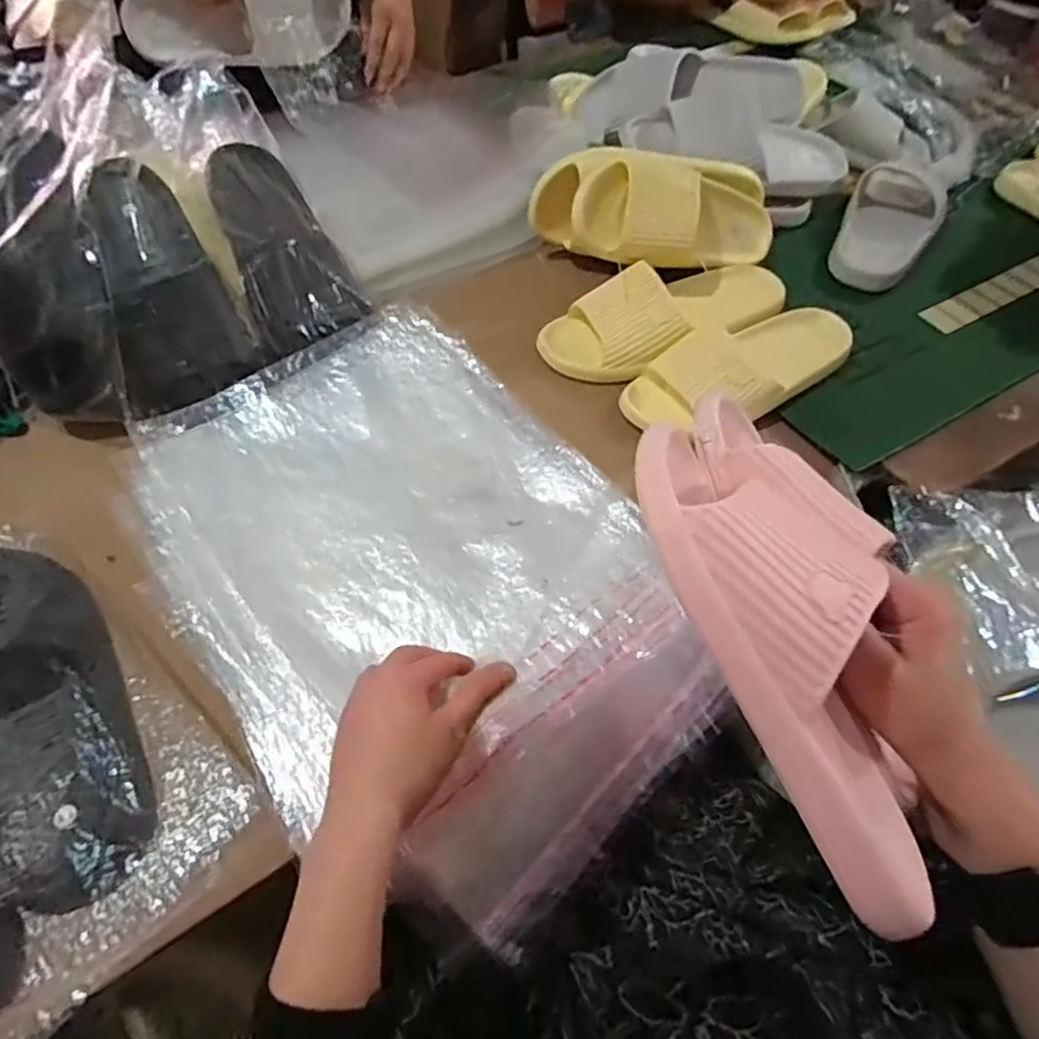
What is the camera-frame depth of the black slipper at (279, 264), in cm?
66.1
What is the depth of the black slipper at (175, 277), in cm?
62.0
